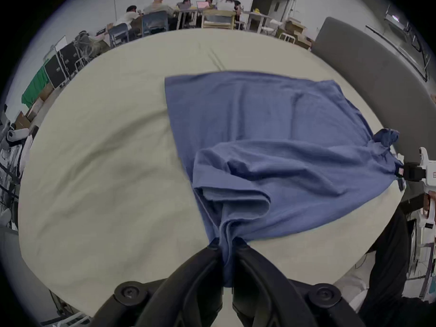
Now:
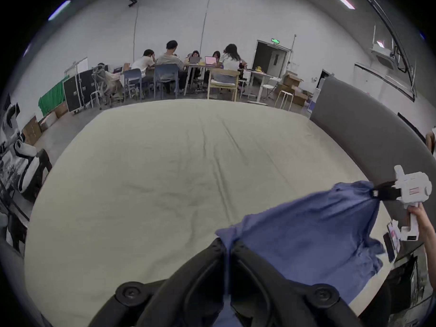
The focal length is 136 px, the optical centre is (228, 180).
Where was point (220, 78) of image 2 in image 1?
[213, 19]
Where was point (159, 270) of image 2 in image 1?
[142, 116]
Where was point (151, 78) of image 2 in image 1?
[138, 29]
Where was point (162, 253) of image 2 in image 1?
[150, 101]
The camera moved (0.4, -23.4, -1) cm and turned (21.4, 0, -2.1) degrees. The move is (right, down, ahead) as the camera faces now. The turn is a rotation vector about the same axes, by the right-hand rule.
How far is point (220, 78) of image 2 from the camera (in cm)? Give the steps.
Match in image 1: (213, 19)
Lens distortion: too large to triangulate
Depth ≈ 207.8 cm
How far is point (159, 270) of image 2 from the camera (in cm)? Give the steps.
Match in image 1: (142, 116)
Lens distortion: too large to triangulate
Depth ≈ 22.6 cm
